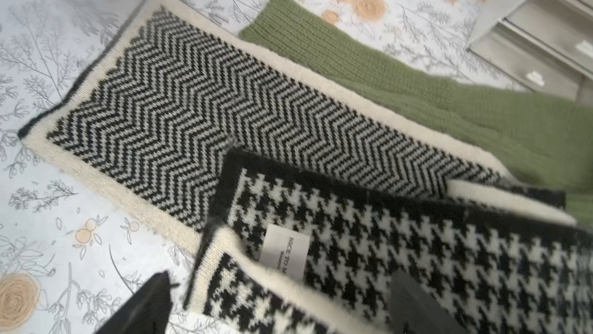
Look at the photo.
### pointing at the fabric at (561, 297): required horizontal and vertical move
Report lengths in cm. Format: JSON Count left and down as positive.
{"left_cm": -25.6, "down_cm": 15.2}

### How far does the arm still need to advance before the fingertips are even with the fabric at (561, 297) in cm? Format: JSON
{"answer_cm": 10.1}

